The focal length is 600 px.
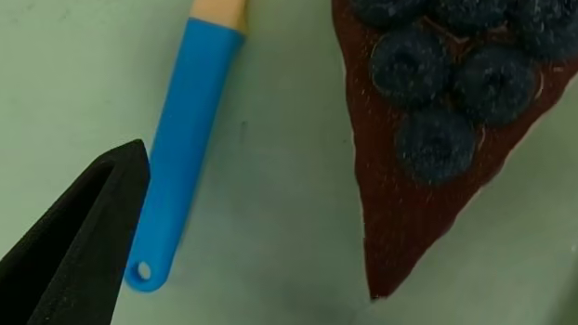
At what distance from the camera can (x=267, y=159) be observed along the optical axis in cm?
17.9

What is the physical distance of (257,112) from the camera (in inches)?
7.02

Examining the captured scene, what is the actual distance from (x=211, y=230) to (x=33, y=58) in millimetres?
77

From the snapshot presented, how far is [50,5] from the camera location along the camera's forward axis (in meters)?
0.19

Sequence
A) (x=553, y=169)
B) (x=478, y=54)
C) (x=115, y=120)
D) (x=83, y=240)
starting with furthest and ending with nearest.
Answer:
(x=115, y=120)
(x=553, y=169)
(x=478, y=54)
(x=83, y=240)

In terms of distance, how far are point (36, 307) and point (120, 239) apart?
0.03 metres

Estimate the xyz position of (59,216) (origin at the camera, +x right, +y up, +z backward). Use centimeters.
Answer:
(-3.5, -0.9, -9.5)

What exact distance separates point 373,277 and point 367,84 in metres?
0.04

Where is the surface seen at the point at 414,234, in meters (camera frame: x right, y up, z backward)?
(0.027, -0.016, -0.129)

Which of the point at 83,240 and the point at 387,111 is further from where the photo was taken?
the point at 387,111

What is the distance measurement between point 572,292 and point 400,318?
49 millimetres

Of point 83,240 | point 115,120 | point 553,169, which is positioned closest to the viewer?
point 83,240

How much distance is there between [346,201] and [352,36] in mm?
61

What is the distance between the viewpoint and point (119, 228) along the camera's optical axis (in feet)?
0.35

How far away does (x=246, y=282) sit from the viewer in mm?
185

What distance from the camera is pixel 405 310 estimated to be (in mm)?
174

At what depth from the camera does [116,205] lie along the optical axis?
0.337 feet

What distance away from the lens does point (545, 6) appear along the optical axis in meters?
0.11

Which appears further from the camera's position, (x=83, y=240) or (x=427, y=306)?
(x=427, y=306)

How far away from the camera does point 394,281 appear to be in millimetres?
133

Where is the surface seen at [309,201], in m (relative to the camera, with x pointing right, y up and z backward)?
(0.006, -0.012, -0.177)

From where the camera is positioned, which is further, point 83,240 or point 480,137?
point 480,137
